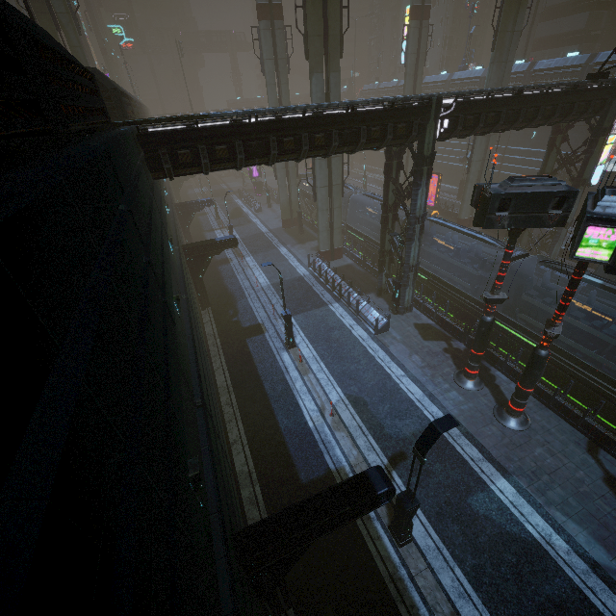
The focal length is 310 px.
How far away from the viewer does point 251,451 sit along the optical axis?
43.2 ft

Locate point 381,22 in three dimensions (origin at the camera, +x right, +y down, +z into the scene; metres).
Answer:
(16.06, -62.25, 67.19)

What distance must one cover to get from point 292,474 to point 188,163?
12.6 meters

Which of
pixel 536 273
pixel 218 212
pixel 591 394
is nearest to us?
pixel 591 394

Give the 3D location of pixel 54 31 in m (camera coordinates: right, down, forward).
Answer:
(-18.06, -19.71, 21.94)

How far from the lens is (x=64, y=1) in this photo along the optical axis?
21453 mm

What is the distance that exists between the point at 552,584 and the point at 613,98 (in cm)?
2496

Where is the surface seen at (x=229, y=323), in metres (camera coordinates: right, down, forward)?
(-5.37, 1.09, 21.08)

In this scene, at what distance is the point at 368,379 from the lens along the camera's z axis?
52.7ft

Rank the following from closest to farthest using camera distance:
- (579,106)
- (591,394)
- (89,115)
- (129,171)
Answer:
(129,171), (89,115), (591,394), (579,106)

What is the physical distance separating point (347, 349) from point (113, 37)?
102 meters

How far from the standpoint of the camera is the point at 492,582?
30.1 ft

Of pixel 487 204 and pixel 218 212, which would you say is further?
pixel 218 212

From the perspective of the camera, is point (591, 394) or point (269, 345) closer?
point (591, 394)

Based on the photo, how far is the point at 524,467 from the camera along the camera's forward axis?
11.9 m

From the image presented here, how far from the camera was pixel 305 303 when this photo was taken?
22516 millimetres

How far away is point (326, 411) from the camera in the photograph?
14.6 meters

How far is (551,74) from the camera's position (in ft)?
105

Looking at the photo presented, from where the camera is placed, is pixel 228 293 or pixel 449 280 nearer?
pixel 449 280

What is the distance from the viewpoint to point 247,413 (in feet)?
48.7

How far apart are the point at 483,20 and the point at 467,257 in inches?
2785

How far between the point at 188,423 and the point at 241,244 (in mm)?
28719

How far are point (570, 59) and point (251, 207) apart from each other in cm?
3814
